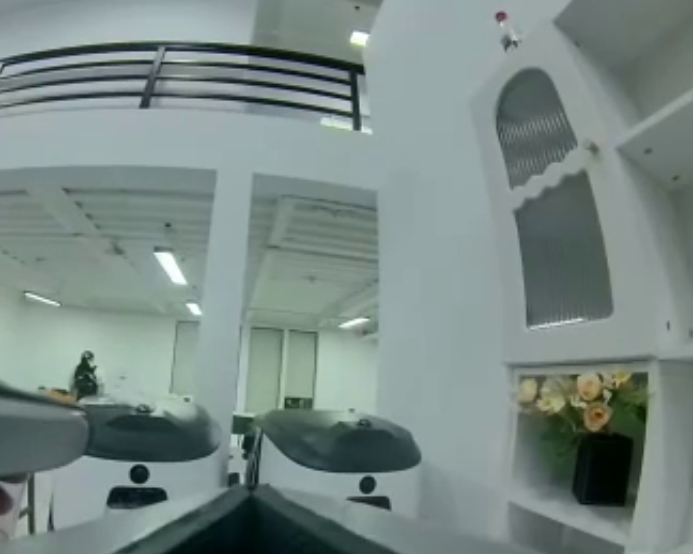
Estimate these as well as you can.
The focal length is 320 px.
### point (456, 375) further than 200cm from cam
No

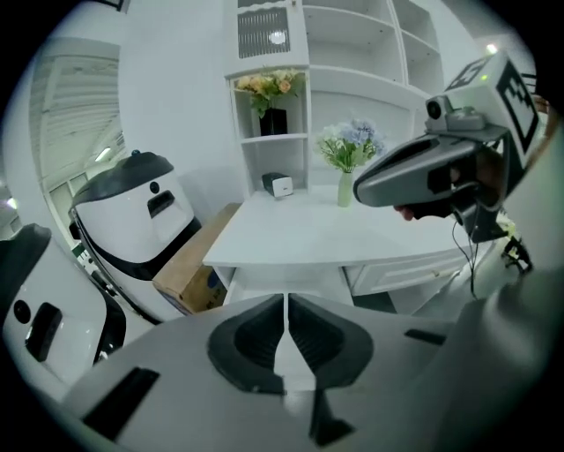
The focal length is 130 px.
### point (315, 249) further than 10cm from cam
Yes

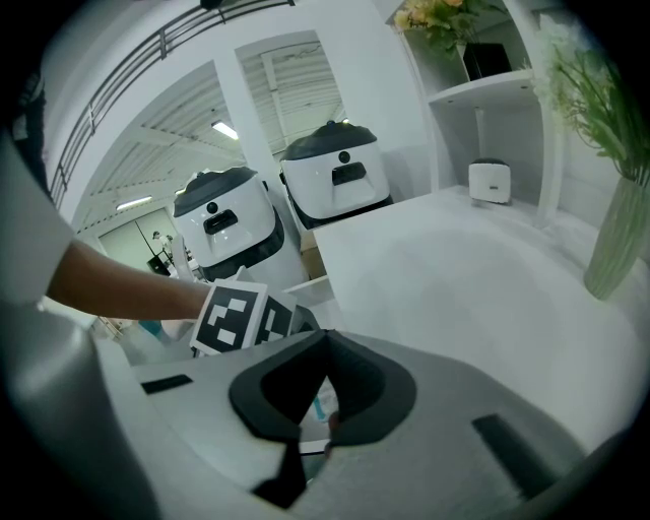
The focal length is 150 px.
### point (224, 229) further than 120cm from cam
No

